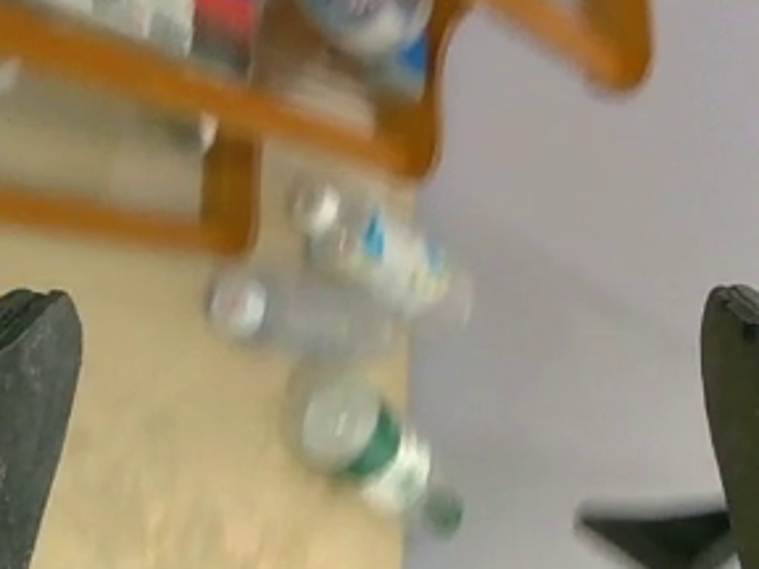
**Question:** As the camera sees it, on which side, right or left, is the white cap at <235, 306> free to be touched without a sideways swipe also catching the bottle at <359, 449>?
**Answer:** Left.

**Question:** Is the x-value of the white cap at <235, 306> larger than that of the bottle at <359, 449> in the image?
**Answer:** No.

